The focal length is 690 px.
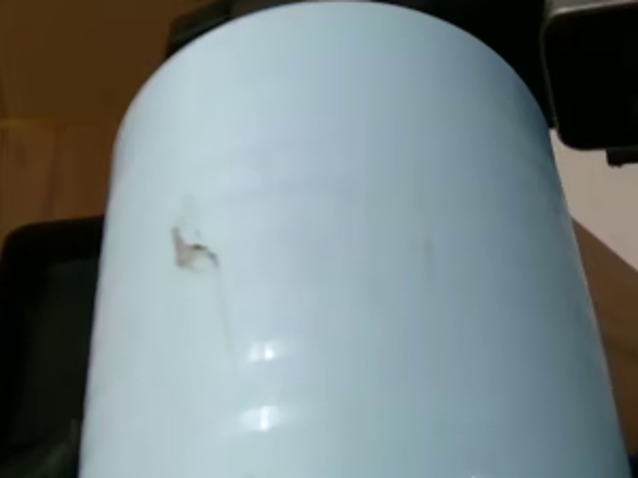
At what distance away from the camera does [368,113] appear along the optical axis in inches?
3.51

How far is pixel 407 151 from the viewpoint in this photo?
0.086m

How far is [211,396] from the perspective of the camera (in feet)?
0.240

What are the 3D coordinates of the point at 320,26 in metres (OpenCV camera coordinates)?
(0.000, -0.030, 0.097)

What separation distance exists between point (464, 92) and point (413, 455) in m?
0.053

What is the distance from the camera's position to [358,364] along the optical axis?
0.071 meters

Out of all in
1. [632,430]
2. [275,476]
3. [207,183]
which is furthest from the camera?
[632,430]

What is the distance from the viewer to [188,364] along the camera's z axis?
77 mm

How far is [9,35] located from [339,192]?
3.135 feet

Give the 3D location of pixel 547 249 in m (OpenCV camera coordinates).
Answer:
(0.030, 0.001, 0.088)

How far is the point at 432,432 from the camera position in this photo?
0.067 meters

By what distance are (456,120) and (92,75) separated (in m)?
0.945

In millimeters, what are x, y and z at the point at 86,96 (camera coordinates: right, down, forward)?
(-320, -197, 969)

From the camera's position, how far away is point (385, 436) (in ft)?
0.220

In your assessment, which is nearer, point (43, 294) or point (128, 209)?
point (128, 209)

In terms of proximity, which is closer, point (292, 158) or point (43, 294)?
point (292, 158)

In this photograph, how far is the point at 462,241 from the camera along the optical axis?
81 mm

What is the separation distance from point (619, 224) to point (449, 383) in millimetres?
676

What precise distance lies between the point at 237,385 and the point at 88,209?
74.5cm

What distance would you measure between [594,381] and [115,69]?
37.93 inches

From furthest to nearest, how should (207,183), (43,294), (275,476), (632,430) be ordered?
(43,294) → (632,430) → (207,183) → (275,476)

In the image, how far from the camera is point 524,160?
96mm
